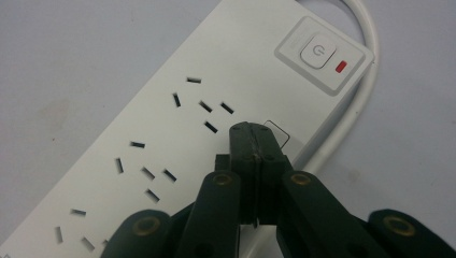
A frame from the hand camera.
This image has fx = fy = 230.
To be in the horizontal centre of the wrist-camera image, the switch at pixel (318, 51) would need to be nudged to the left.
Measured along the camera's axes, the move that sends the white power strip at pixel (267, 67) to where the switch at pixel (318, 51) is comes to 2.6 cm to the right, 0.7 cm up and 0.3 cm back.
